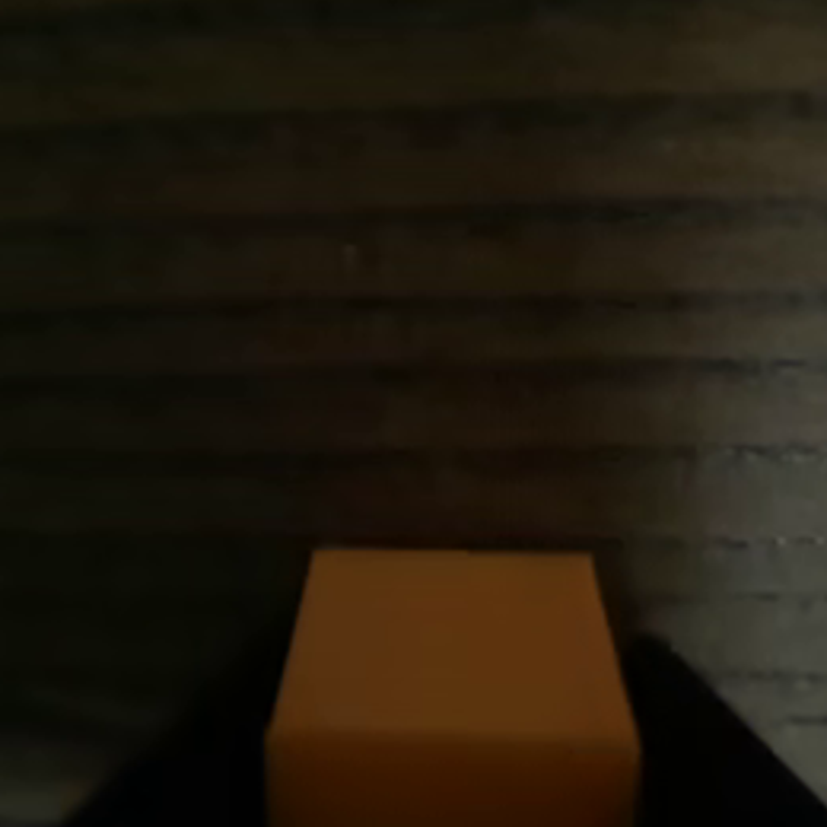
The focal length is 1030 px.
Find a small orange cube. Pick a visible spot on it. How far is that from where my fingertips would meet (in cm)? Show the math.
Where the fingertips would meet: pixel (447, 692), depth ≈ 9.6 cm
Small orange cube: pixel (450, 726), depth ≈ 7.0 cm
Forward = object depth − fingertip depth = 7.0 − 9.6 = -2.6 cm
Right of the fingertips ≈ 0.0 cm
Down from the fingertips ≈ -0.7 cm
Total distance = √(forward² + right² + down²) = √((-2.6)² + 0.0² + (-0.7)²) = 2.7 cm
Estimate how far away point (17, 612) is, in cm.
9.8
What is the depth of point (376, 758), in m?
0.069
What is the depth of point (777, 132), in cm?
8.8
